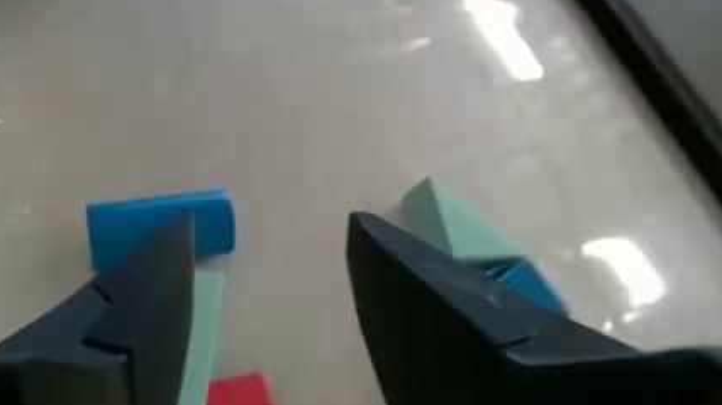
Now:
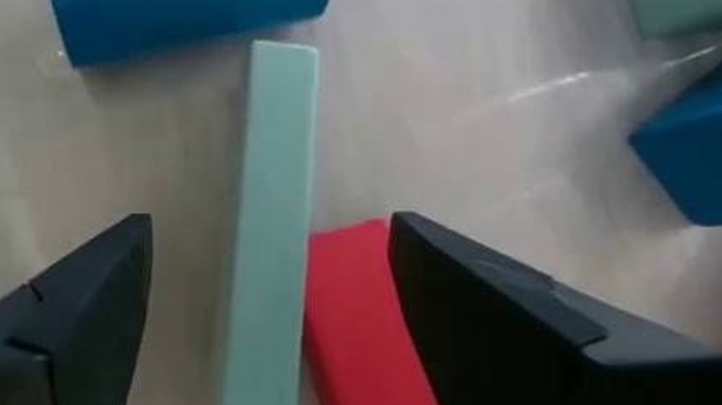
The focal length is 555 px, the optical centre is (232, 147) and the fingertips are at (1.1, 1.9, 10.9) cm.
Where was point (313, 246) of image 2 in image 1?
[212, 388]
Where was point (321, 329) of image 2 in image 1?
out of view
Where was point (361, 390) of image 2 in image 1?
out of view
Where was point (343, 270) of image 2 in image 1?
[229, 403]
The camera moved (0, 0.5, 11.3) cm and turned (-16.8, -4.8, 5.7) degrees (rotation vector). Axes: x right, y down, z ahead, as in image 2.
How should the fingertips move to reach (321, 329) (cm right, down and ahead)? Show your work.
Match in image 1: out of view, so can't triangulate
Estimated depth ≈ 12.0 cm
Right of the camera = (x - centre x) × depth / focal length = (321 - 232) × 12.0 / 555 = 1.9 cm
Down from the camera = (y - centre y) × depth / focal length = (329 - 147) × 12.0 / 555 = 3.9 cm
From the fingertips = (right, down, depth) - fingertips = (1.9, 3.9, 12.0) - (1.1, 1.9, 10.9) = (0.8, 2.0, 1.1) cm
Between the fingers? no
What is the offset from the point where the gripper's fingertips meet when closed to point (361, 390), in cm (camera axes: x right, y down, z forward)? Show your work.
Match in image 1: out of view, so can't triangulate
Estimated depth ≈ 11.5 cm
Right of the camera = (x - centre x) × depth / focal length = (361 - 232) × 11.5 / 555 = 2.7 cm
Down from the camera = (y - centre y) × depth / focal length = (390 - 147) × 11.5 / 555 = 5.0 cm
From the fingertips = (right, down, depth) - fingertips = (2.7, 5.0, 11.5) - (1.1, 1.9, 10.9) = (1.6, 3.1, 0.6) cm
Between the fingers? no
